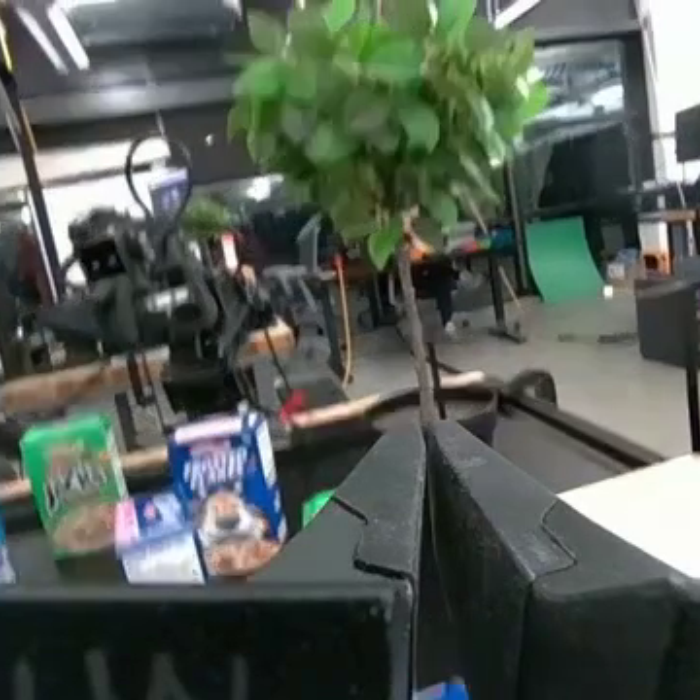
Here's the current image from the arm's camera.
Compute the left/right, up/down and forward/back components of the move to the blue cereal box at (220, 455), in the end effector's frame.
Left 13.4 centimetres, then down 20.0 centimetres, then forward 34.6 centimetres
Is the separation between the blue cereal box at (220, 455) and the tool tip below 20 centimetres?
No
